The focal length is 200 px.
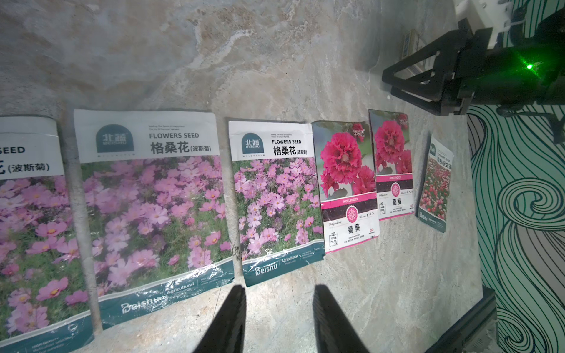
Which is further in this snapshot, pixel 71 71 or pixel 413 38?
pixel 413 38

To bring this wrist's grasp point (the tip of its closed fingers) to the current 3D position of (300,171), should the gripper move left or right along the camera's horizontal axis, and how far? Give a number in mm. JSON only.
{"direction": "right", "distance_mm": 27}

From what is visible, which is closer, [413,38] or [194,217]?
[194,217]

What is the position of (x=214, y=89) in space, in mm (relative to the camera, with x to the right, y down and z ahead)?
(-71, -92, 217)

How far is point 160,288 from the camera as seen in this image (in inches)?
7.21

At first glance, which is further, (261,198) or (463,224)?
(463,224)

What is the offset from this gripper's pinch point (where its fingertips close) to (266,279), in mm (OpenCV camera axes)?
(-15, 58, 132)

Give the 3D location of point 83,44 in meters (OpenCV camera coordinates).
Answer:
(-0.168, -0.108, 0.169)

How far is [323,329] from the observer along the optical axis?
76 mm

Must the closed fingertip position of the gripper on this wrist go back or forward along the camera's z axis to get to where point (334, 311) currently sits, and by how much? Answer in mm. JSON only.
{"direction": "back", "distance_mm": 22}

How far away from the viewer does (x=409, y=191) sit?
371 mm

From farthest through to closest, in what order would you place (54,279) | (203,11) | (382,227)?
(382,227) → (203,11) → (54,279)

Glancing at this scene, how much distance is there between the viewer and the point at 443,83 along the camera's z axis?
0.765ft

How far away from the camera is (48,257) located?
151 millimetres

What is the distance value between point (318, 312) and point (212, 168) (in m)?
0.17

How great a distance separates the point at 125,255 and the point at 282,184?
0.17 meters

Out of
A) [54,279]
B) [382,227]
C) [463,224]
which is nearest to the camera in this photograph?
[54,279]

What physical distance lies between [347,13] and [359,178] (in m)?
0.25

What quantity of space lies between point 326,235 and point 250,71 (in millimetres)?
220

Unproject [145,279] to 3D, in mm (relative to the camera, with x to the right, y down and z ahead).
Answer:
(-120, 85, 178)

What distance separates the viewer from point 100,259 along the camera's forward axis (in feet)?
0.54

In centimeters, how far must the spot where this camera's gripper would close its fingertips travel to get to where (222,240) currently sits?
13.0

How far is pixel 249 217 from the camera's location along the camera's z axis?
222mm

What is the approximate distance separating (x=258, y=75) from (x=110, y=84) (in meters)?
0.15

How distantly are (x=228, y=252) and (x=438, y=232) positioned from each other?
44.0 cm

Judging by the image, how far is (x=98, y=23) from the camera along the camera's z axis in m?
0.17

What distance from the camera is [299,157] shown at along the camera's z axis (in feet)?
0.85
